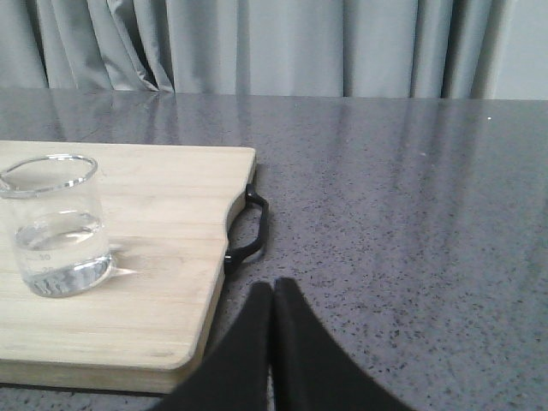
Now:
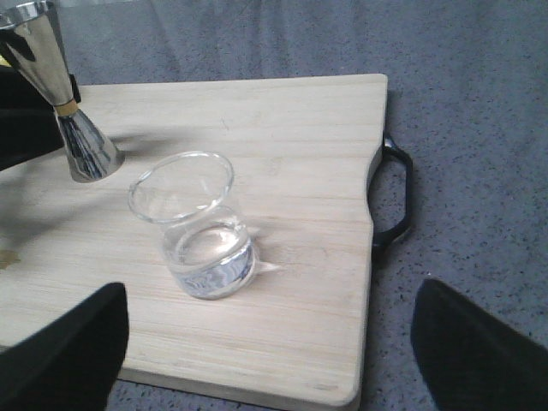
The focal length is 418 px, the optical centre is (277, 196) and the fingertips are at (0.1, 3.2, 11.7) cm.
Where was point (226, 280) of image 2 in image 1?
[78, 282]
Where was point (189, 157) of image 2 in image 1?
[57, 159]
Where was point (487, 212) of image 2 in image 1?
[324, 242]
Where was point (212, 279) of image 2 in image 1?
[63, 280]
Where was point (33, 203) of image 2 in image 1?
out of view
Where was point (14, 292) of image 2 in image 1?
out of view
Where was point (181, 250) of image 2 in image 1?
[34, 244]
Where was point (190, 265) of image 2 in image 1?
[41, 253]
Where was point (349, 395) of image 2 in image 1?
[184, 358]
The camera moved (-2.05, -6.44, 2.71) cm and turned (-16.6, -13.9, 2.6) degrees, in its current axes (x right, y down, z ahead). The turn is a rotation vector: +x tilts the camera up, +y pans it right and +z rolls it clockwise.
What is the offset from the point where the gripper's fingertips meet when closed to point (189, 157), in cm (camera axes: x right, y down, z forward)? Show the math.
In image 1: (57, 159)
Lens distortion: small
Corrected for the turn = (57, 159) rotated by (16.6, 13.9, -2.6) degrees = (161, 47)
Parallax in y = 47 - 157 = -110 px
Pixels from centre = 47 - 196 = -149 px
Depth = (focal length · move down - pixels from centre · move ahead) / parallax = (418 · (-6.44) - (-149) · 2.71) / (-110) = (-2691.92 - (-403.79)) / (-110) = -2288.13 / (-110) = 20.8 cm
Right of the camera = (x - centre x) · depth / focal length = (189 - 277) · 20.8 / 418 = -4.4 cm
Down from the camera = (y - centre y) · depth / focal length = (157 - 196) · 20.8 / 418 = -1.9 cm
Offset = (right, down, depth) - fingertips = (-4.4, -1.9, 20.8) - (0.1, 3.2, 11.7) = (-4.5, -5.1, 9.1) cm
Would the fingertips close on that exact spot? no
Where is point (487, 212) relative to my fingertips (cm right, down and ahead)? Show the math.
In image 1: (324, 242)
Lens distortion: small
Corrected for the turn = (324, 242) rotated by (16.6, 13.9, -2.6) degrees = (433, 114)
Parallax in y = 114 - 212 = -98 px
Pixels from centre = 114 - 196 = -82 px
Depth = (focal length · move down - pixels from centre · move ahead) / parallax = (418 · (-6.44) - (-82) · 2.71) / (-98) = (-2691.92 - (-222.22)) / (-98) = -2469.7 / (-98) = 25.2 cm
Right of the camera = (x - centre x) · depth / focal length = (487 - 277) · 25.2 / 418 = 12.7 cm
Down from the camera = (y - centre y) · depth / focal length = (212 - 196) · 25.2 / 418 = 1.0 cm
Offset = (right, down, depth) - fingertips = (12.7, 1.0, 25.2) - (0.1, 3.2, 11.7) = (12.6, -2.2, 13.5) cm
Would the fingertips close on that exact spot? no
